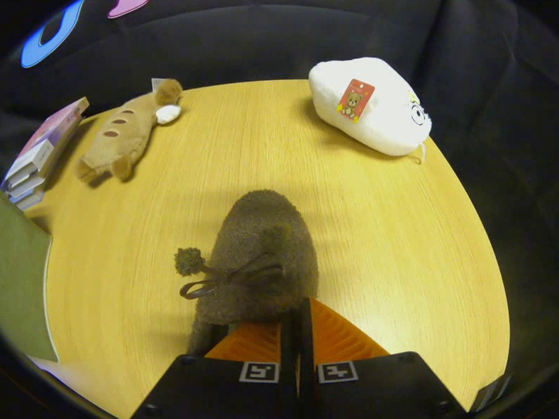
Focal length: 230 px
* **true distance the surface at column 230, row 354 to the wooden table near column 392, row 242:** 214 mm
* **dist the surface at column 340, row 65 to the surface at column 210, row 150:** 243 mm
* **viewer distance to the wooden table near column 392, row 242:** 234 mm
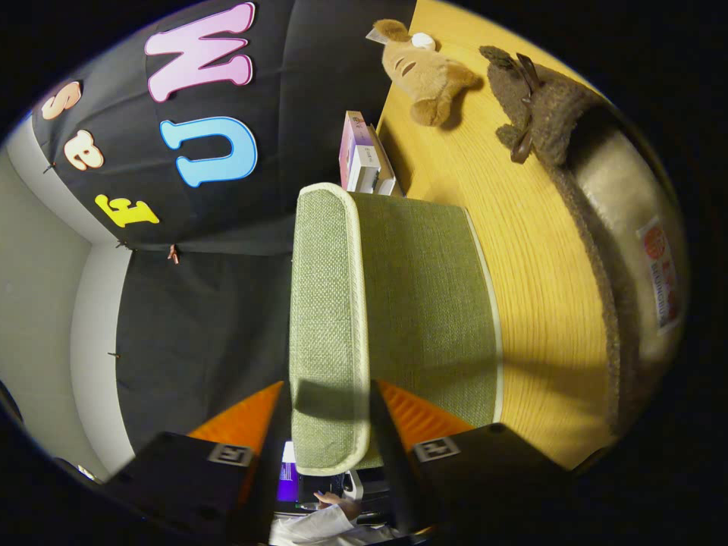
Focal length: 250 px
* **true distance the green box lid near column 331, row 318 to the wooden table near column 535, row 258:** 164 mm
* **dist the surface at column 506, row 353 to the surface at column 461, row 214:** 163 mm
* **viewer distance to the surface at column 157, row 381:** 831 mm
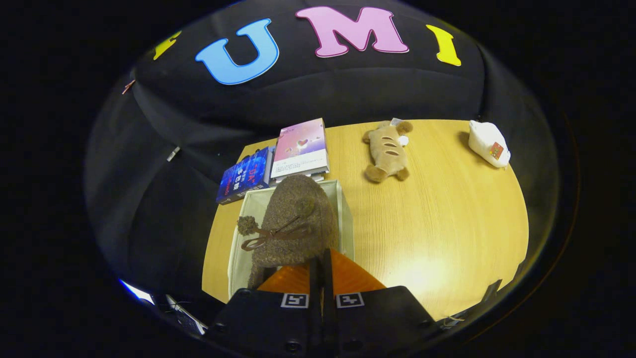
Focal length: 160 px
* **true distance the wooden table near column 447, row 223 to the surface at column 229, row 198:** 711 mm
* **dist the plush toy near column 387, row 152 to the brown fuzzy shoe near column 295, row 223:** 357 mm
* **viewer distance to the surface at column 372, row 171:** 403 mm
